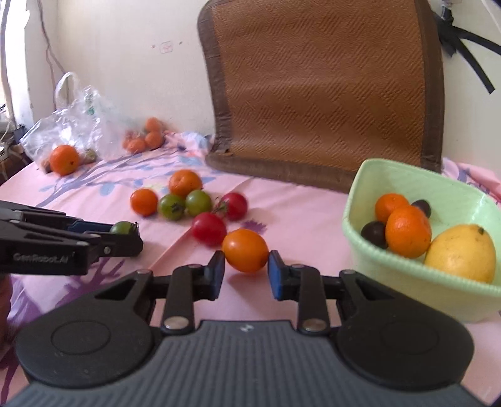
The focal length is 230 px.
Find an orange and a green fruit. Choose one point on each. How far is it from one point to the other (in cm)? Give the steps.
Orange: at (407, 232), depth ≈ 14.1 cm
Green fruit: at (171, 205), depth ≈ 22.4 cm
Difference in the image plane ≈ 19.4 cm
Depth difference = 22.4 − 14.1 = 8.3 cm
Straight-line distance = √(difference in the image plane² + depth difference²) = √(19.4² + 8.3²) = 21.1 cm
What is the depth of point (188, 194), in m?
0.237
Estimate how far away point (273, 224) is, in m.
0.225
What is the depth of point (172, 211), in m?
0.224
